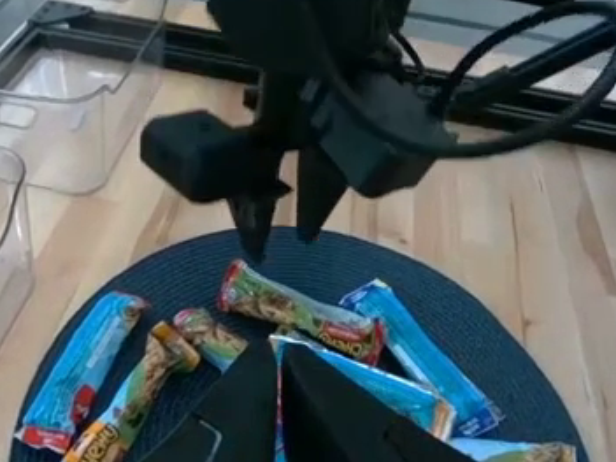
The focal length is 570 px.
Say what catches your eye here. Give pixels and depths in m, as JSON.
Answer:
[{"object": "dark mat", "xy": [165, 281], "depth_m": 0.439}]

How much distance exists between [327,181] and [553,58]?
35.7 centimetres

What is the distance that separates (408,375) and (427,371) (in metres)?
0.014

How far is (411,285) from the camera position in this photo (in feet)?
1.581

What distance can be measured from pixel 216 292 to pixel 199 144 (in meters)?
0.189

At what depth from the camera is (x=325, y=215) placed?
386 millimetres

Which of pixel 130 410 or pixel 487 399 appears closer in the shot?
pixel 130 410

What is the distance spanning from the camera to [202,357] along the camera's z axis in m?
0.394

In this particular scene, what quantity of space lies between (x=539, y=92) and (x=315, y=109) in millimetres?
483

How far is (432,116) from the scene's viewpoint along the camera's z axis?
308mm

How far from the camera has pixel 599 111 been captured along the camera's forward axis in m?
0.698

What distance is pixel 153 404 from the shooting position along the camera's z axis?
0.361 meters

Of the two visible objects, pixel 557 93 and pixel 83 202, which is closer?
pixel 83 202

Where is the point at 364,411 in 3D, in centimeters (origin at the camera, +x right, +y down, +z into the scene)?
(0.7, 2.4, 7.6)

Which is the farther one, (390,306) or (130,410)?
(390,306)

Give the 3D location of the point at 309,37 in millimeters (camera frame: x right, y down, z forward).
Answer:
(0, -76, 232)

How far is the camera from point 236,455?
6.2cm

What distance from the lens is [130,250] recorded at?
460mm
